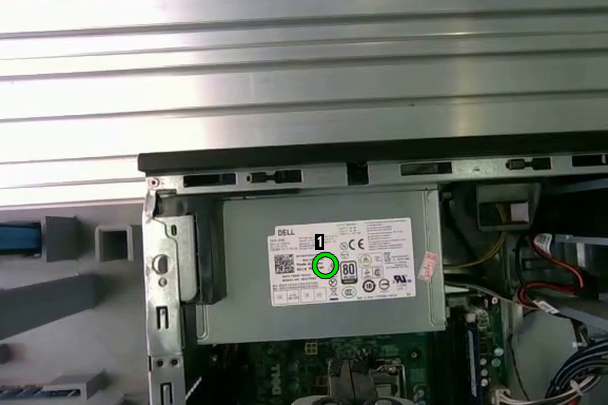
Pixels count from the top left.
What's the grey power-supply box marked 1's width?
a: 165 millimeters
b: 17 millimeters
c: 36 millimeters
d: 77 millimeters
d
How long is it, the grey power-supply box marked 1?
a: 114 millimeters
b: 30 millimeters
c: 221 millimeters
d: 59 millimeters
a
